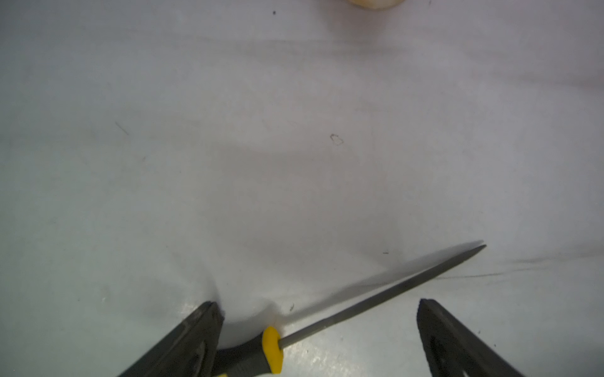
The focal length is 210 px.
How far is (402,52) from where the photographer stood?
9.3cm

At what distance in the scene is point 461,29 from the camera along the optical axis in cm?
9.5

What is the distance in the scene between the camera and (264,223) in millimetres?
93

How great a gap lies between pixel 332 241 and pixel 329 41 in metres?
0.081

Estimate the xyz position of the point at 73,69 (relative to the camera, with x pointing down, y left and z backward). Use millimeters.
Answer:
(-41, 86, -77)

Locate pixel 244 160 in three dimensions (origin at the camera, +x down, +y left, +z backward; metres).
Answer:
(-0.011, 0.028, -0.088)

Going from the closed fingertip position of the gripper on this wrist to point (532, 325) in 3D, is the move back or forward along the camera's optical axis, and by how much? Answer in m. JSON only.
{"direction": "forward", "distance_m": 0.024}

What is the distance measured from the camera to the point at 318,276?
0.099 meters

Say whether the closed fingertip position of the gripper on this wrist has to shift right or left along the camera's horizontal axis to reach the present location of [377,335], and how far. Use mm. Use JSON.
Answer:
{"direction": "right", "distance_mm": 33}

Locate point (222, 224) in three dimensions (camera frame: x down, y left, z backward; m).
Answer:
(0.014, 0.037, -0.090)

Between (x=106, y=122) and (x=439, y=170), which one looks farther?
(x=439, y=170)

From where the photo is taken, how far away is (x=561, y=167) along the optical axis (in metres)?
0.110

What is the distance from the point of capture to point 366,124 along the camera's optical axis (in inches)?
3.70

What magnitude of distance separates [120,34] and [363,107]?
0.096m

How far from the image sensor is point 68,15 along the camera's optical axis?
7.5cm

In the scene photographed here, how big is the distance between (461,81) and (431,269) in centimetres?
8.5

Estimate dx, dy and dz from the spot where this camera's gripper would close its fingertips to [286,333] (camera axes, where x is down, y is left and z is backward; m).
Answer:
(0.013, 0.011, -0.005)

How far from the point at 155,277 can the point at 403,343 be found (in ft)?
0.400

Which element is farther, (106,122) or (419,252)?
(419,252)

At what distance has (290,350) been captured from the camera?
101 millimetres

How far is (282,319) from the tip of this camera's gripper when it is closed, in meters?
0.015

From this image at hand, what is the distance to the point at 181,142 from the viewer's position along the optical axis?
0.277ft

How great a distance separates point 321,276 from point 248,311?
0.119 feet

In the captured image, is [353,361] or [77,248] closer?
[77,248]

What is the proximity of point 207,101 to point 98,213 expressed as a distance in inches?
2.34
